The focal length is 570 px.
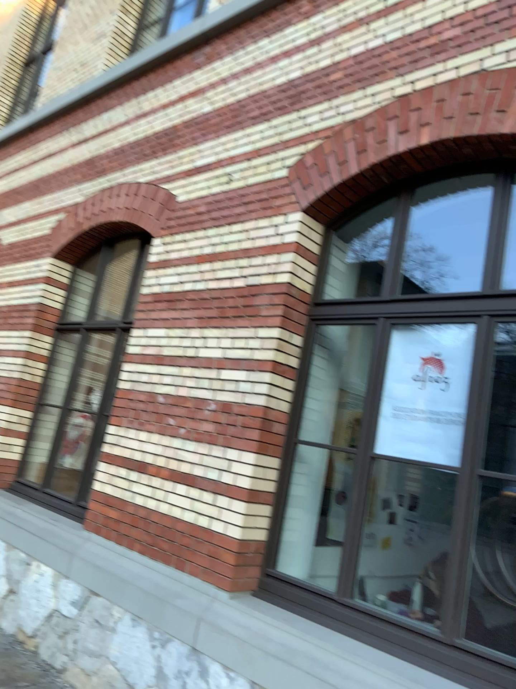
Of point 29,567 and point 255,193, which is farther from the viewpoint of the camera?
point 29,567

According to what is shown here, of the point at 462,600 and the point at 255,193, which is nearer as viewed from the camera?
the point at 462,600

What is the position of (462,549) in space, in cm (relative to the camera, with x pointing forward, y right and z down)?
(270, 97, 100)

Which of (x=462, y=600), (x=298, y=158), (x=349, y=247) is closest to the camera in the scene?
(x=462, y=600)

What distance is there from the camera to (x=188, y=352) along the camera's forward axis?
3.89m

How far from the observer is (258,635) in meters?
2.85

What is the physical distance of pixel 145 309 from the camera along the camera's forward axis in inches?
171

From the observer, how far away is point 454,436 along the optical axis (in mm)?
2863

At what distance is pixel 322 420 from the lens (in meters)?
4.25

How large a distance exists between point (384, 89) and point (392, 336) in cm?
148

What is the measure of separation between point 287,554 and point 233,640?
3.05 feet

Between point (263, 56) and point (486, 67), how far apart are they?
1.86 m

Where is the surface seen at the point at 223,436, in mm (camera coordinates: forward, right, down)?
(3492, -208, 605)

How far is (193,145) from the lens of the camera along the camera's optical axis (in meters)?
4.54

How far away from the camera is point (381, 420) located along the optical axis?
10.5 feet

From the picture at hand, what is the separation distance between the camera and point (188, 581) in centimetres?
335

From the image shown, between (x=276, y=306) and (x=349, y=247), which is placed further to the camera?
(x=349, y=247)

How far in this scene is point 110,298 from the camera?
490 centimetres

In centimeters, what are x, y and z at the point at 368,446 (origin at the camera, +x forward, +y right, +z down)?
(314, 61, 60)

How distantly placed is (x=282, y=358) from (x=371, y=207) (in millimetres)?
1203

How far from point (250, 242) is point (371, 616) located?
7.61 ft

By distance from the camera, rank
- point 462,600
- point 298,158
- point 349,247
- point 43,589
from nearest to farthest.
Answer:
point 462,600
point 298,158
point 43,589
point 349,247

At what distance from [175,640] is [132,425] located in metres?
1.46
